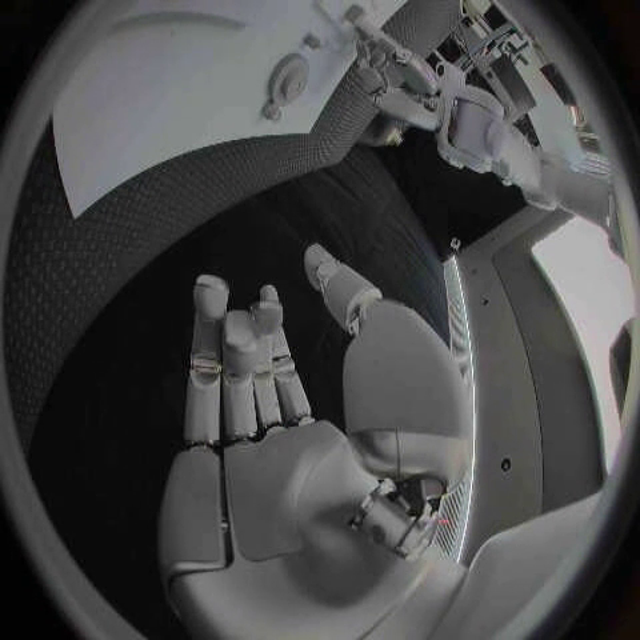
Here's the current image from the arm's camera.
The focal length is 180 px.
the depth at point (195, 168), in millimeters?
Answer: About 158 millimeters
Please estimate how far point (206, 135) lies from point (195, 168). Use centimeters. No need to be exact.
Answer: About 4 centimeters
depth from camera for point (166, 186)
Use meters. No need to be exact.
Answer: About 0.14 meters
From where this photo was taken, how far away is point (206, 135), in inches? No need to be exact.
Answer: About 5 inches
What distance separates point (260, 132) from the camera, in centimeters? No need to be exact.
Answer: About 20 centimeters
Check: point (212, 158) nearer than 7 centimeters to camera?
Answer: No
